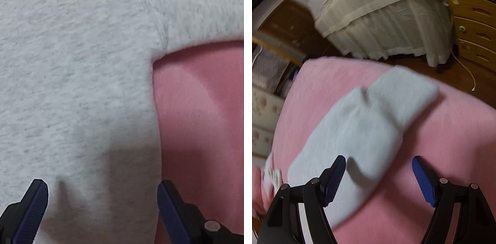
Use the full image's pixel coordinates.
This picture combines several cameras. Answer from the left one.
Prompt: Between the surface at 199,78 and the surface at 210,159, how far is it (centimeters)?
Response: 5.3

Prompt: I want to know how far the surface at 170,142 is from the camera. Answer in centimeters.
Response: 13.7

Prompt: How far away does the surface at 218,77 sit from the point where this was shot (centimeters)?
Response: 12.6

Prompt: Give me the direct distance from the surface at 170,142 to the surface at 216,72. Answer in centimeters.
Response: 5.4

Prompt: Distance from the surface at 178,64 to the surface at 218,77 (centimeters)?
Response: 2.7

Prompt: Estimate depth: the surface at 216,72. Answer in centimeters.
Response: 12.6

Prompt: How far does the surface at 199,78 lie from the point of view of this shot (centimeters)?
Response: 13.0

Prompt: Tell me the distance from the viewpoint to the surface at 231,89. Answer in centimeters.
Response: 12.5

